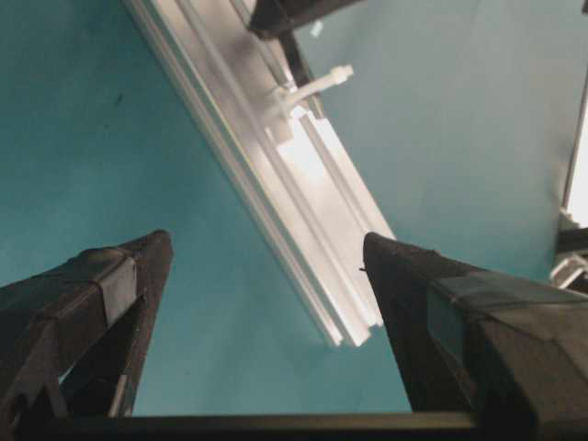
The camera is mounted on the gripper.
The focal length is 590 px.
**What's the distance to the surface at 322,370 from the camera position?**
about 0.335 meters

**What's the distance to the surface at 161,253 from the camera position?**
about 0.153 meters

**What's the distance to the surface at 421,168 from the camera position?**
about 0.398 meters

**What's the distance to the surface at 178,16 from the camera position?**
about 0.298 meters

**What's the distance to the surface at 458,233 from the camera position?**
about 0.405 meters

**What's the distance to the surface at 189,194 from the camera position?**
about 0.313 meters

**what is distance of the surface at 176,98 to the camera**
about 0.318 meters

